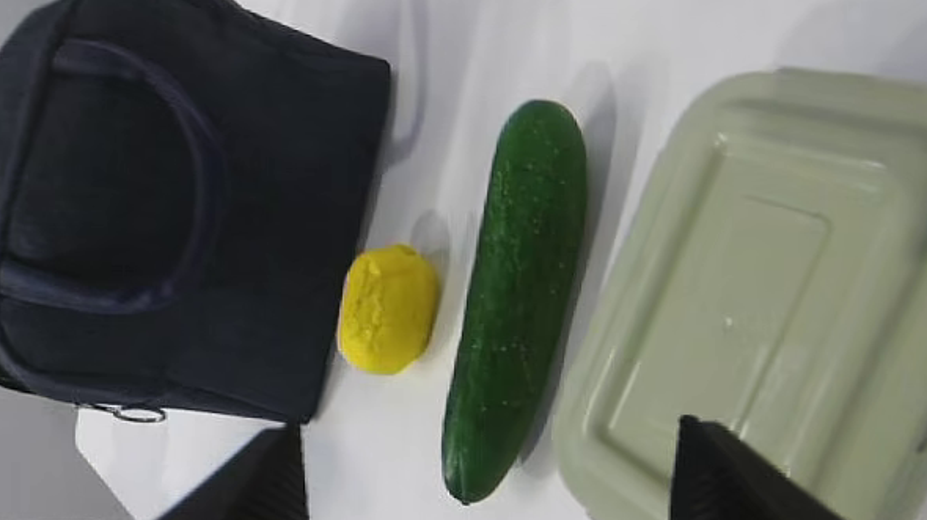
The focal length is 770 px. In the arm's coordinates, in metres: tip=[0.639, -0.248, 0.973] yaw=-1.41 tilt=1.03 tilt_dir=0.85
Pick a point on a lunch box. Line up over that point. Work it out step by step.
Lunch box: pixel (773, 307)
Where the gripper would land: (873, 505)
Offset right in the picture ≈ 0.005 m (as if seen from straight overhead; perspective puts the point's pixel left of the landing spot)
Offset up in the picture ≈ 0.048 m
Picture right, in the arm's axes = (cos(yaw), sin(yaw)) = (cos(-1.41), sin(-1.41)) = (0.160, -0.987)
Picture up, in the arm's axes = (-sin(yaw), cos(yaw)) = (0.987, 0.160)
Move = offset right · picture right + offset up · picture up = 0.005 · (0.160, -0.987) + 0.048 · (0.987, 0.160) = (0.048, 0.003) m
Goal = tip + move = (0.639, -0.248) + (0.048, 0.003) = (0.687, -0.245) m
Length of the move = √(0.048² + 0.003²) = 0.048 m
Lined up to begin with (within 0.02 m)? 0.048 ≥ 0.02, so no
